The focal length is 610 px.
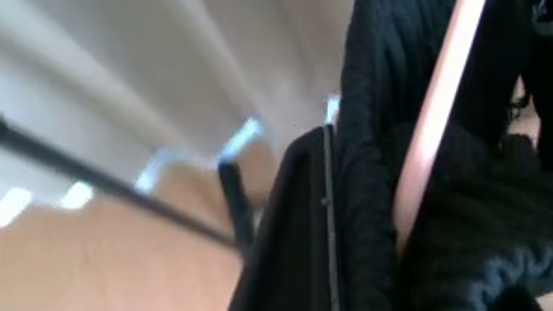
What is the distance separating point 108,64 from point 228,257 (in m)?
0.521

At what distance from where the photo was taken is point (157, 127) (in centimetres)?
112.7

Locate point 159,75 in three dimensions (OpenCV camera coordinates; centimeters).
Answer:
(-17.7, -12.1, 94.8)

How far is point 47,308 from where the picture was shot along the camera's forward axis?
4.332 ft

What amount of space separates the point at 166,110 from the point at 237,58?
0.635 feet

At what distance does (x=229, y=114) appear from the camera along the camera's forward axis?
46.47 inches

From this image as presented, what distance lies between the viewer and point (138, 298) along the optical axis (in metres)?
1.272

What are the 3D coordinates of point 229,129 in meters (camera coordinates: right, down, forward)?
(-0.092, -0.052, 1.240)

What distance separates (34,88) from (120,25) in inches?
7.45

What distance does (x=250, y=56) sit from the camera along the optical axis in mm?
944

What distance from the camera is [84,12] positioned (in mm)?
754

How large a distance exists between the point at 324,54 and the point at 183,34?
0.292 meters

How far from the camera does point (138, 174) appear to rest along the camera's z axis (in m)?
1.336

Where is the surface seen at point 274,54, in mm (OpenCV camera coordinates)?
(-2, -162, 996)

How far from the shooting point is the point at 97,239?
1.345 meters

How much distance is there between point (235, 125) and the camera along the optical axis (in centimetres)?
124.0
